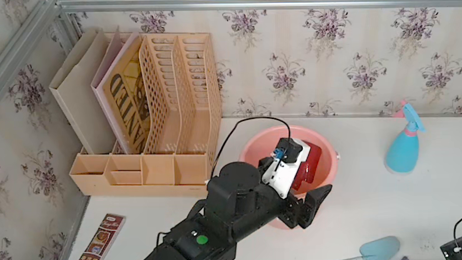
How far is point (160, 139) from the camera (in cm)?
115.1
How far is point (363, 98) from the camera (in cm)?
123.2
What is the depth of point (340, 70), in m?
1.163
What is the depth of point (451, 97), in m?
1.235
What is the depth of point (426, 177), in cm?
110.1
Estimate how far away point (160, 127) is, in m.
1.155
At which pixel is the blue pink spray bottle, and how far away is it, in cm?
(402, 157), 110.0 cm
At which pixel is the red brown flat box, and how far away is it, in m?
(104, 235), 0.958 m
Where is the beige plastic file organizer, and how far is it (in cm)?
(185, 65), 110.6 cm
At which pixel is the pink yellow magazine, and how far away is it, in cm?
(120, 85), 94.4 cm
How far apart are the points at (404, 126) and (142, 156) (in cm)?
65.8
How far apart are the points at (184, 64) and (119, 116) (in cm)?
24.2
